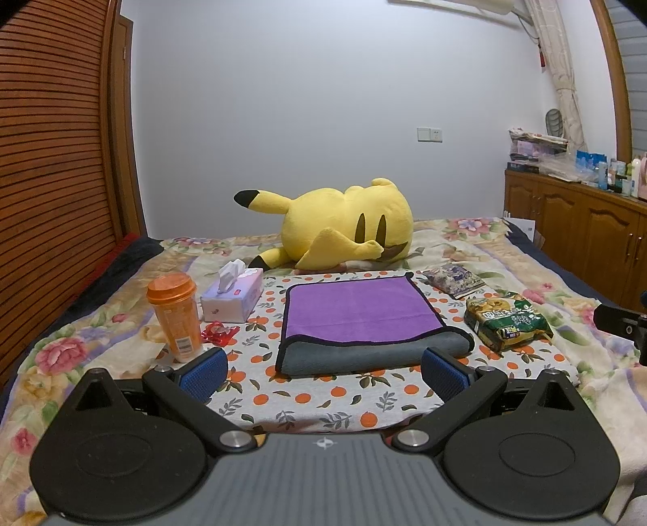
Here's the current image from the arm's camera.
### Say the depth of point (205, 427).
2.5 in

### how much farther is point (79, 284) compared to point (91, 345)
8.2 in

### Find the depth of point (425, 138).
67.5 in

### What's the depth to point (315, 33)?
56.2 in

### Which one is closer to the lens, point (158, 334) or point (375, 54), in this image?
point (158, 334)

